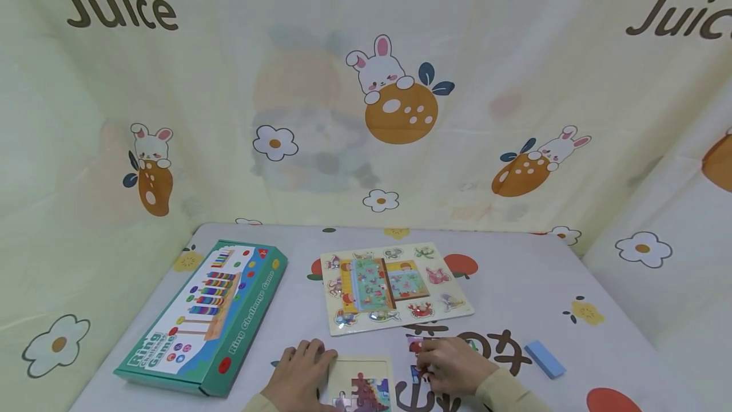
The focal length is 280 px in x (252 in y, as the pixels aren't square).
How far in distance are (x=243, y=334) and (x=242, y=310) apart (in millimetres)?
44

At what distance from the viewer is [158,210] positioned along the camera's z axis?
0.587 metres

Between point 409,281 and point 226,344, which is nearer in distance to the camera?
point 226,344

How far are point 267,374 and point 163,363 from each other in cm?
16.0

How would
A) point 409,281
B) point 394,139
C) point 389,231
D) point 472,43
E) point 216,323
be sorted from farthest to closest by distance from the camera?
point 389,231 → point 409,281 → point 394,139 → point 216,323 → point 472,43

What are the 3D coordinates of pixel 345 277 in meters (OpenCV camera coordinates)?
(-0.020, 0.179, 0.640)

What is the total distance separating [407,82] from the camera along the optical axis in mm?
480

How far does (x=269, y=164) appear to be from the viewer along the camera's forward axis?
61.9cm

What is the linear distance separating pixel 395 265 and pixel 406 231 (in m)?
0.143

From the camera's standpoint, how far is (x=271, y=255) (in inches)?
24.83

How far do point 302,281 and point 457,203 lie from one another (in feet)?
1.414

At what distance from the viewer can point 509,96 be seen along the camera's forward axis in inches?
20.19

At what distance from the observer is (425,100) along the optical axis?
505 mm

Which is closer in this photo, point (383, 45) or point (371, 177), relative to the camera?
point (383, 45)

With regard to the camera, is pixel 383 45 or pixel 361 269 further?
pixel 361 269

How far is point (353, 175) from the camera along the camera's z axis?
65.0 cm

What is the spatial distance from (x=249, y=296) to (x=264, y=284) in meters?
0.046

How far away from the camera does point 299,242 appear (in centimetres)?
73.1

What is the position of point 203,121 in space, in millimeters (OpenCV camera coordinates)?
(-295, -184, 549)

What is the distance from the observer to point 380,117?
20.86 inches

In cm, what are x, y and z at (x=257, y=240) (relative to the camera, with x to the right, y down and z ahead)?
(-25.5, 10.1, 74.3)

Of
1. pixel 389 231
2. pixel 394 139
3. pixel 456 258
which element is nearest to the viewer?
pixel 394 139

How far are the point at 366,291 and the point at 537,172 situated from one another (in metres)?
0.495
